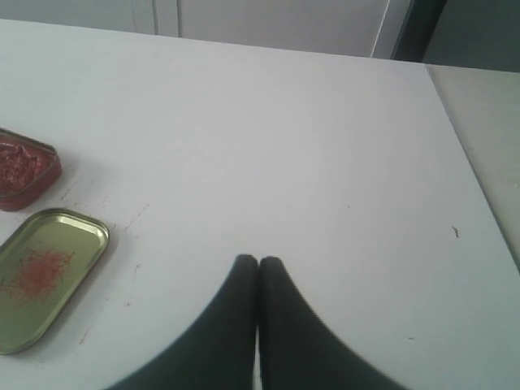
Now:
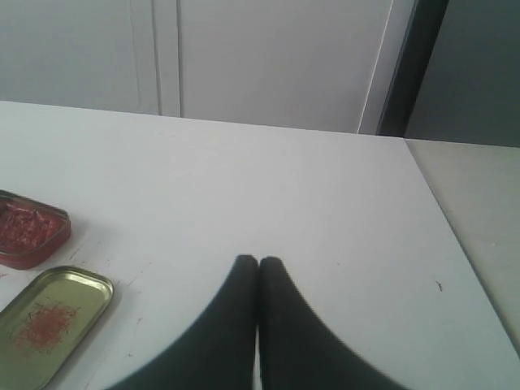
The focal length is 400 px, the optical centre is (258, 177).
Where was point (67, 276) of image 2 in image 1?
[59, 219]
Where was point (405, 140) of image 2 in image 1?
[425, 67]
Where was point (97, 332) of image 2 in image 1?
[94, 280]
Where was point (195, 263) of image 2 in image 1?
[196, 206]
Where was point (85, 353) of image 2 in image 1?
[82, 302]
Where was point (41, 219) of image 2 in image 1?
[28, 156]
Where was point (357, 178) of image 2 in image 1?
[372, 111]
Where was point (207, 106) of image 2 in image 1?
[206, 24]
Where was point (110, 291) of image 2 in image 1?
[106, 236]
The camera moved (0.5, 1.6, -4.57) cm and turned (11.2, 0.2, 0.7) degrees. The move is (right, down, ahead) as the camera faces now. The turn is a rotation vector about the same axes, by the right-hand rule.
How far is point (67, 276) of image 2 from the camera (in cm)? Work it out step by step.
Same point in image 1: (59, 219)
Lens distortion: small
Without the rotation = (59, 219) rotated by (-11.2, -0.2, -0.7) degrees = (50, 304)
Disparity in y = 304 − 276 = 28 px
Pixels from centre = 304 − 177 = 127 px
Depth = (focal length × move down − pixels from centre × move ahead) / disparity = (400 × 1.6 − 127 × (-4.57)) / 28 = (640 − (-580.39)) / 28 = 1220.39 / 28 = 43.6 cm
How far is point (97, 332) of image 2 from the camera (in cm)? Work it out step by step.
Same point in image 1: (94, 280)
Lens distortion: small
Without the rotation = (94, 280) rotated by (-11.2, -0.2, -0.7) degrees = (82, 371)
Disparity in y = 371 − 332 = 39 px
Pixels from centre = 371 − 177 = 194 px
Depth = (focal length × move down − pixels from centre × move ahead) / disparity = (400 × 1.6 − 194 × (-4.57)) / 39 = (640 − (-886.58)) / 39 = 1526.58 / 39 = 39.1 cm
